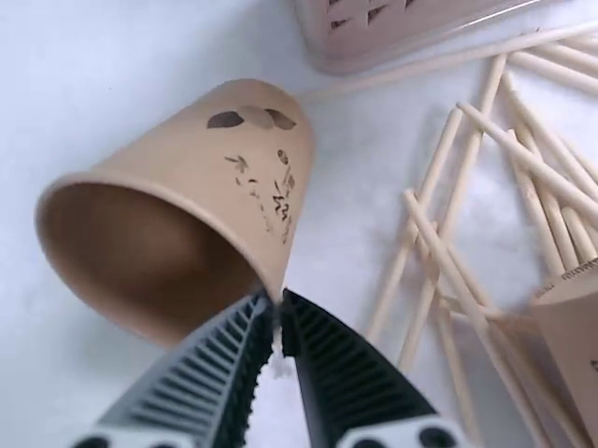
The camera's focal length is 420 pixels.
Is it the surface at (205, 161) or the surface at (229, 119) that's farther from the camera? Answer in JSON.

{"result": "surface at (229, 119)"}

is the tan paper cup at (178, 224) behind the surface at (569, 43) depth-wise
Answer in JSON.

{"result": false}

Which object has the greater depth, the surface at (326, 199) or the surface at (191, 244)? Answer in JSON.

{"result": "surface at (326, 199)"}

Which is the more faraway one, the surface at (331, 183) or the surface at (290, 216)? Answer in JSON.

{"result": "surface at (331, 183)"}

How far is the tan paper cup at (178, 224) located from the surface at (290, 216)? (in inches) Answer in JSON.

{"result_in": 2.0}

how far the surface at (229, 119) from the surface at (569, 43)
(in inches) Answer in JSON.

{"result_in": 6.3}

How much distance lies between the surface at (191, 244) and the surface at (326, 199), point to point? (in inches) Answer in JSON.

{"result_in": 2.5}

